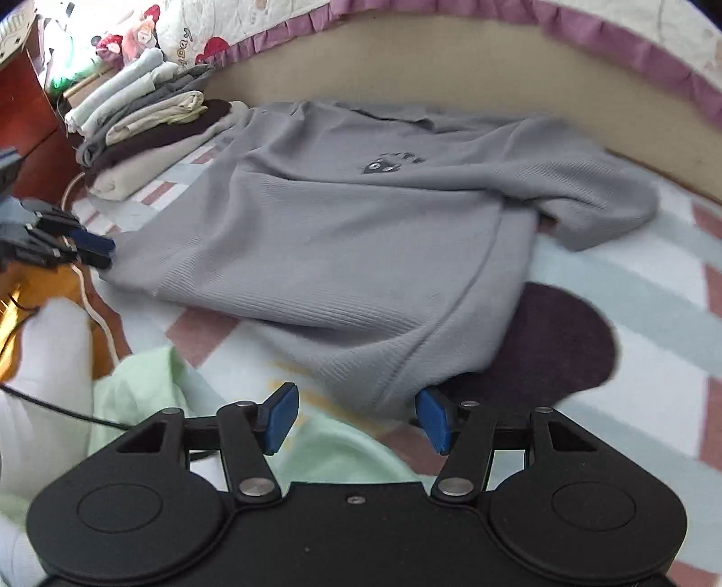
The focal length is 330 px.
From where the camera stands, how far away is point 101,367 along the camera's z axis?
237 mm

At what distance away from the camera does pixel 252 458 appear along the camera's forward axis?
66 mm

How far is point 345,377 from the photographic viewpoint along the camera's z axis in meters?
0.15

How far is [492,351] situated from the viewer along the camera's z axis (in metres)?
0.17

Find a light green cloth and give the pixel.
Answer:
(149, 389)

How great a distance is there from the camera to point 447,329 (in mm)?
173

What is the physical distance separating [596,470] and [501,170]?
0.26 metres

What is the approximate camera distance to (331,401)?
0.18 metres

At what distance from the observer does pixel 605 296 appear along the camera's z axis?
0.626 ft

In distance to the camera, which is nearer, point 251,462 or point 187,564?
point 187,564

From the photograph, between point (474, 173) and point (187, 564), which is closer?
point (187, 564)

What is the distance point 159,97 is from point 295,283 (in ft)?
2.06

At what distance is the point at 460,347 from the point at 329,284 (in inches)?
3.82

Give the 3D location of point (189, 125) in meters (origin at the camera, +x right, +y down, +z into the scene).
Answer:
(-0.362, -0.415, 0.562)

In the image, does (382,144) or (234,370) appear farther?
(382,144)

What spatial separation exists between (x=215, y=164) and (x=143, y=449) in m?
0.47

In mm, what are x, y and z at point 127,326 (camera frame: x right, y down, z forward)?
(-223, 7, 267)

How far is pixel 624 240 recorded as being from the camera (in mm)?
214
